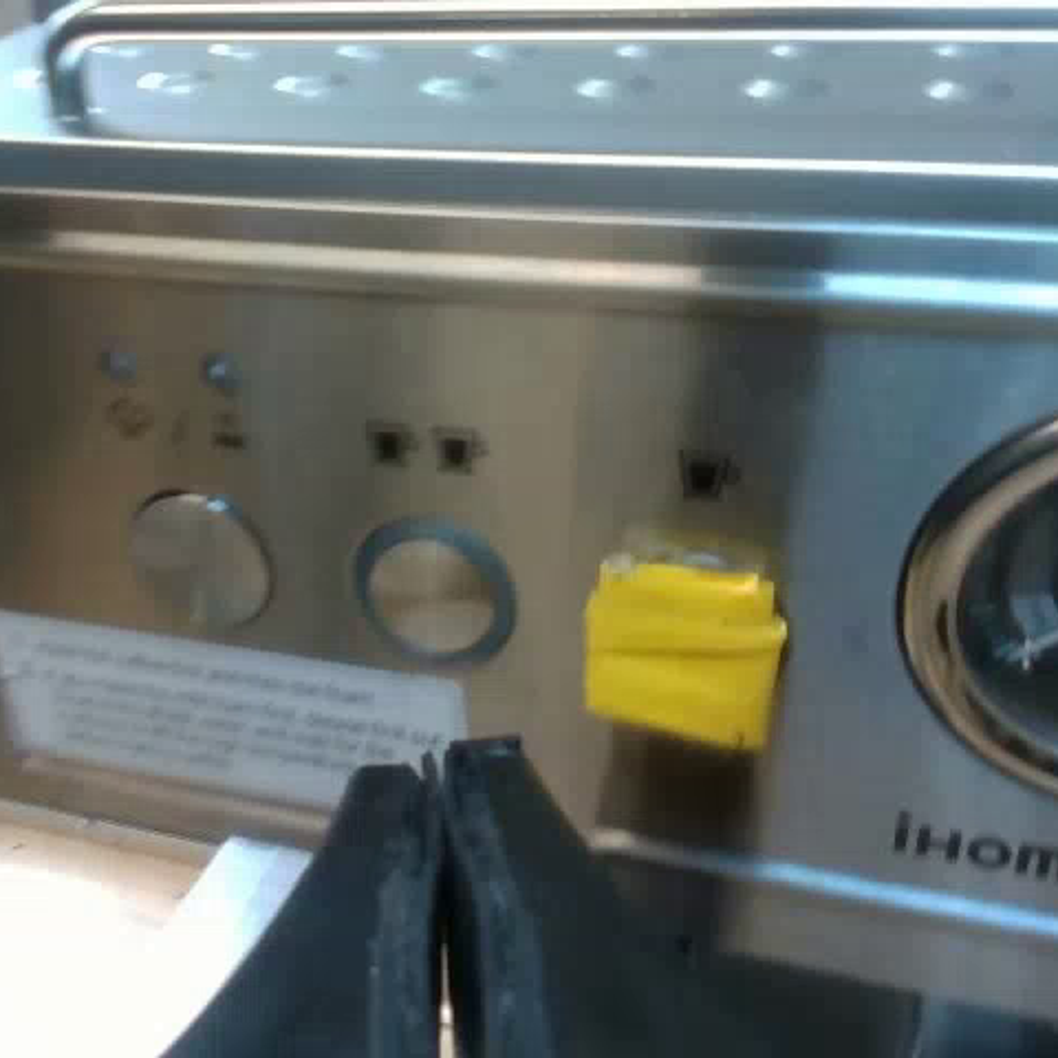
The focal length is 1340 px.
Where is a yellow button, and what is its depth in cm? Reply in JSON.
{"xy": [682, 644], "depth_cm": 14.7}
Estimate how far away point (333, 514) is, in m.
0.158
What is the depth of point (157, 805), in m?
0.197
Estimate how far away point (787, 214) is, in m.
0.126
